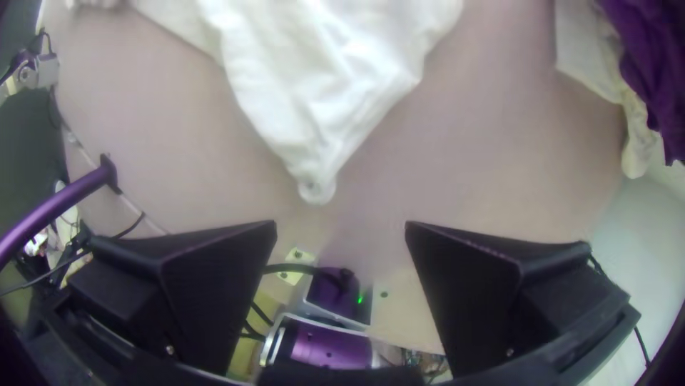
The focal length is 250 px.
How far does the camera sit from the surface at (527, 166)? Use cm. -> 16.5 centimetres
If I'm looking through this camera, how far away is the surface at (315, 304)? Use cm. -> 17.6 centimetres
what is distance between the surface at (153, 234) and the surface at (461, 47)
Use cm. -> 42.1 centimetres
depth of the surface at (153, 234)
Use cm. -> 26.6 centimetres
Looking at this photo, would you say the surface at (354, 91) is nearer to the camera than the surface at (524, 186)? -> yes
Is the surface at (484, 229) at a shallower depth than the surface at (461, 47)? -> no
